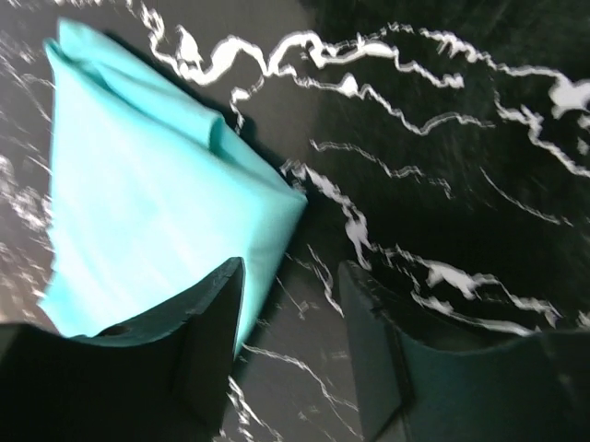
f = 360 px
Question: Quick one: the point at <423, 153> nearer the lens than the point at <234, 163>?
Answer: Yes

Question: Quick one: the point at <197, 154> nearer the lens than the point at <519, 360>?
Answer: No

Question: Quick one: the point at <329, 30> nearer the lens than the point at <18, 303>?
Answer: Yes

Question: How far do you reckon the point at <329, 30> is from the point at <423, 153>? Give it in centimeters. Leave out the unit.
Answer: 6.0

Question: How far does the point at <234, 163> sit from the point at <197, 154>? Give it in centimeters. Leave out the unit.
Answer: 1.7

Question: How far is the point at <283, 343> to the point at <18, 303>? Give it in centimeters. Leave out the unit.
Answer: 47.0

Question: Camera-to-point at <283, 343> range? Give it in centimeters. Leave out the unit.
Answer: 18.6

